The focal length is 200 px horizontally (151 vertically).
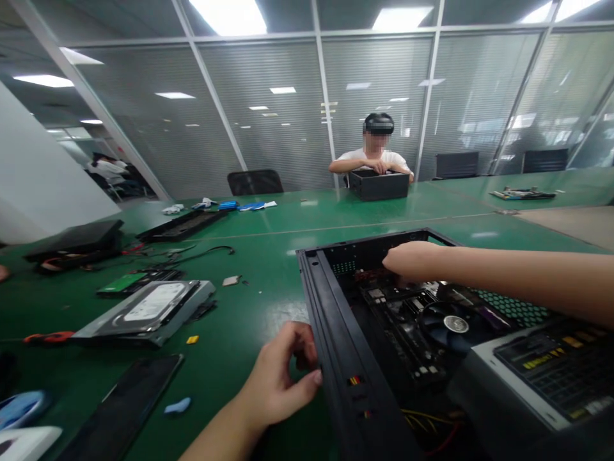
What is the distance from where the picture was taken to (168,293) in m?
0.470

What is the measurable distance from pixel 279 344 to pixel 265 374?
0.039m

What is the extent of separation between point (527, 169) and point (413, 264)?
294.7 centimetres

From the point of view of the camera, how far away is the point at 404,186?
1.052 metres

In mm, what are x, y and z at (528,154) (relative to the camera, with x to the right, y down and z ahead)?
(2291, -1064, 1717)

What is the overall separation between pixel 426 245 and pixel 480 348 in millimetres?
157

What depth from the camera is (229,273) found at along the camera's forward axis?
60.9 cm

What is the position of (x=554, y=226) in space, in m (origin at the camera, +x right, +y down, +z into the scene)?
(0.977, -0.027, 0.618)

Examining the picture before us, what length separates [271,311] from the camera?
442mm

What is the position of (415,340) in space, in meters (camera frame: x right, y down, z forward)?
(0.170, 0.230, 0.277)

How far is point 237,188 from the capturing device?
2.388 metres

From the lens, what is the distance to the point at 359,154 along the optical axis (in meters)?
1.422

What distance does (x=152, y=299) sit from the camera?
0.465 m

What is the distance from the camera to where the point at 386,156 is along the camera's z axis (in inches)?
54.73

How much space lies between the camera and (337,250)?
38.7 cm
